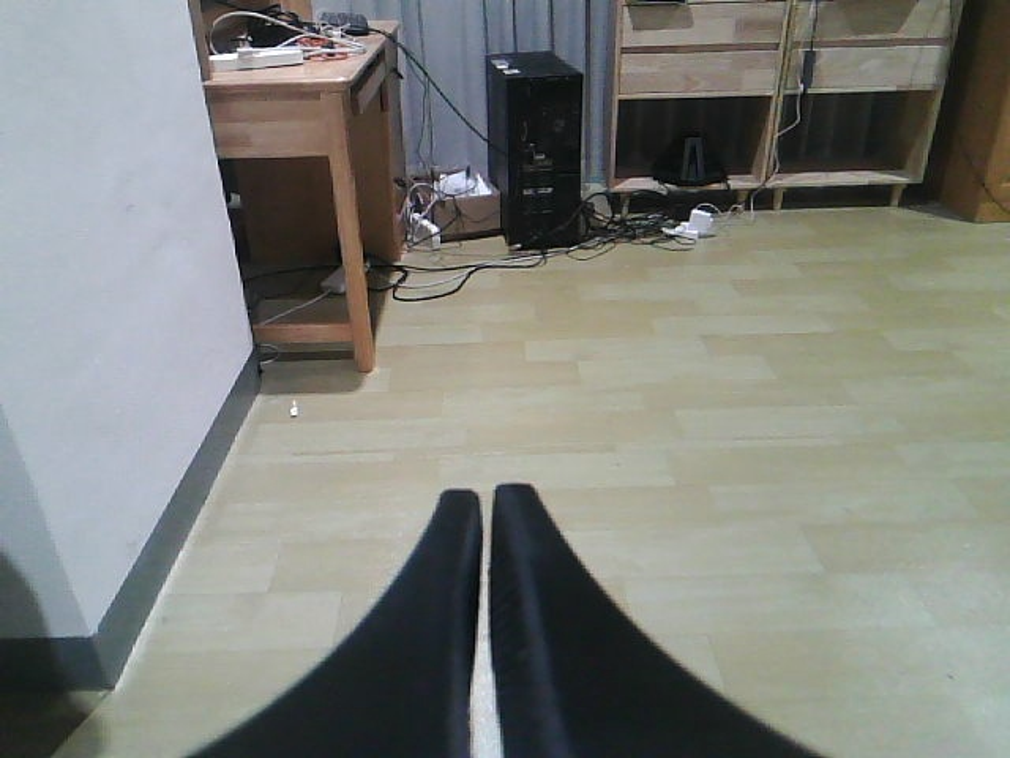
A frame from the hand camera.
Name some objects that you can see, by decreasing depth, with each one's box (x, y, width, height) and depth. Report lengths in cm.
- gray curtain: [314, 0, 300, 182]; 304.3 cm
- wooden shelf: [611, 174, 150, 19]; 303.2 cm
- wooden shelf: [608, 0, 355, 202]; 287.1 cm
- brown wooden cabinet: [934, 0, 76, 221]; 284.4 cm
- white power adapter: [410, 213, 30, 37]; 282.2 cm
- small white object: [688, 208, 25, 29]; 282.0 cm
- black computer tower: [486, 52, 98, 198]; 250.2 cm
- small white object: [320, 267, 26, 28]; 248.4 cm
- white power strip: [210, 47, 95, 26]; 179.2 cm
- wooden desk: [204, 33, 200, 338]; 172.3 cm

